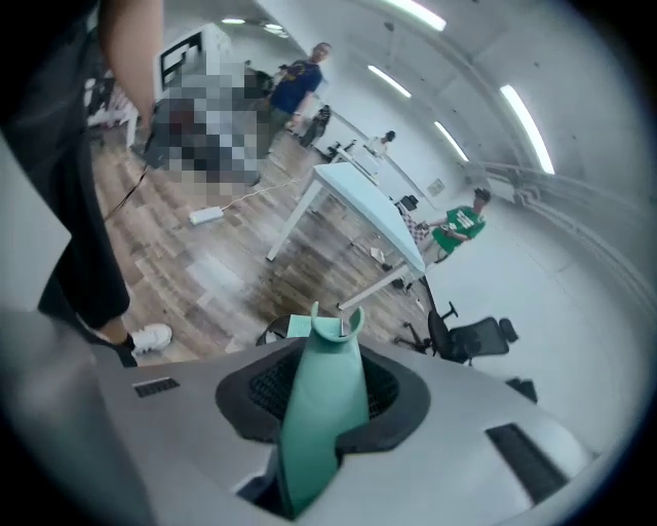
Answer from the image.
<question>Give the depth of point (365, 202) relative to the camera.</question>
<answer>About 765 mm.</answer>
<question>Can you measure point (403, 210) to point (365, 202)?</question>
<answer>About 2570 mm.</answer>
<question>Identify whichever of point (403, 210) and point (308, 301) lies farther from the camera.</question>
<answer>The more distant is point (403, 210).</answer>
